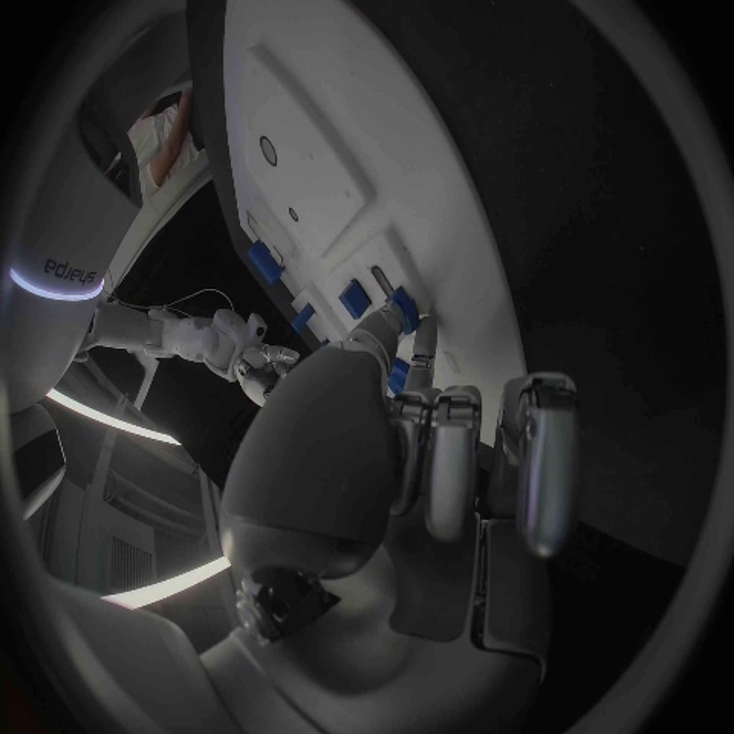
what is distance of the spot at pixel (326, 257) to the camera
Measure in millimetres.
About 191 millimetres from the camera.

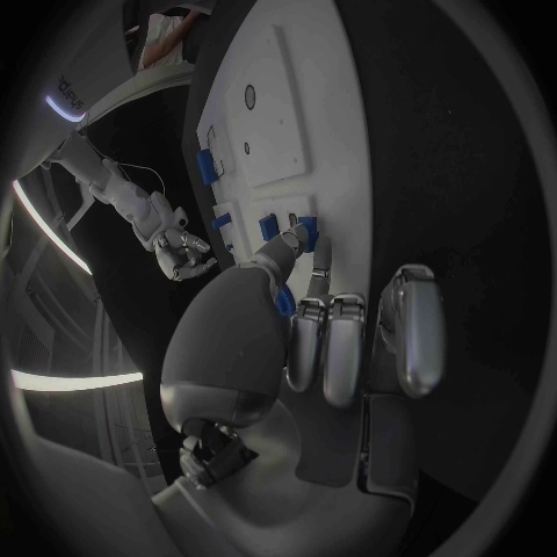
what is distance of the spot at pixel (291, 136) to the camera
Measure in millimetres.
About 110 millimetres from the camera.

